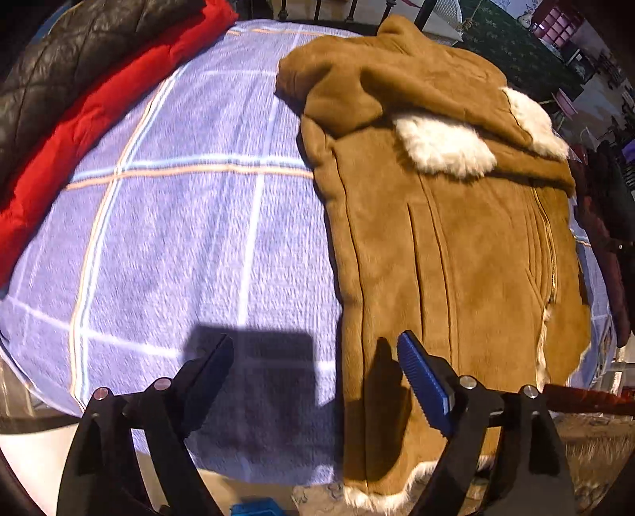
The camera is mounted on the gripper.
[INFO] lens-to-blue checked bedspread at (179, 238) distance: 6.5 inches
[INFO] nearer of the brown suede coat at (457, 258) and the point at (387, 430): the point at (387, 430)
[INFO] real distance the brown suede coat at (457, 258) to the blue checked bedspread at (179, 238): 8.5 inches
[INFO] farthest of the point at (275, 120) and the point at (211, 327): the point at (275, 120)
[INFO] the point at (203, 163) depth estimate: 7.2 inches
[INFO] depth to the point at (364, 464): 4.3 inches
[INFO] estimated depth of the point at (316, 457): 5.6 inches
